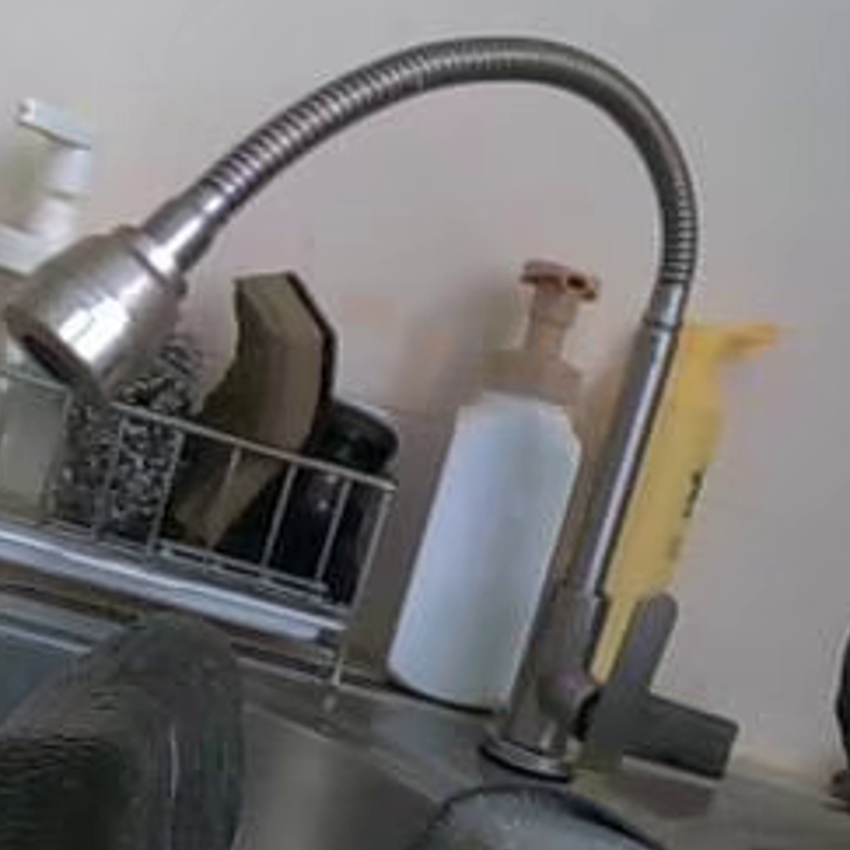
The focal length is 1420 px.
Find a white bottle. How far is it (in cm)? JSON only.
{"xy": [515, 452], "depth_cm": 59.6}
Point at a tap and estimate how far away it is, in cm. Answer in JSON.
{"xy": [96, 309], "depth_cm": 38.0}
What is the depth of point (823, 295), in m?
0.657
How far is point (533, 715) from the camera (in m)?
0.552
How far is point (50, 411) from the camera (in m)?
0.585
